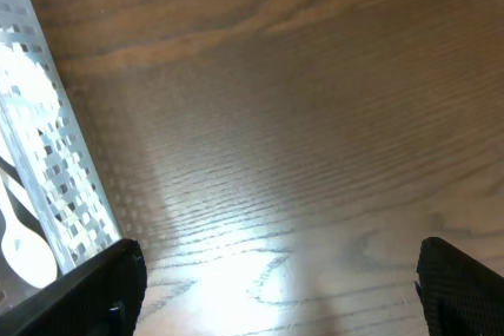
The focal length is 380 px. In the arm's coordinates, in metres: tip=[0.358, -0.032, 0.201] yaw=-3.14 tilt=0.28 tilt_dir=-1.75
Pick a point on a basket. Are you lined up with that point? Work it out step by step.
Basket: pixel (3, 96)
Spot straight below the gripper: (261, 131)
Gap right in the picture ≈ -0.144 m
Gap up in the picture ≈ 0.034 m
Picture right, in the arm's axes = (cos(yaw), sin(yaw)) = (cos(-3.14), sin(-3.14)) = (-1.000, -0.002)
Picture up, in the arm's axes = (-sin(yaw), cos(yaw)) = (0.002, -1.000)
Move = gap right · picture right + gap up · picture up = -0.144 · (-1.000, -0.002) + 0.034 · (0.002, -1.000) = (0.144, -0.034) m
New position = tip + move = (0.358, -0.032) + (0.144, -0.034) = (0.502, -0.066) m
Length of the move = √(0.144² + (-0.034)²) = 0.148 m
Lined up (within 0.02 m)? 0.148 ≥ 0.02, so no
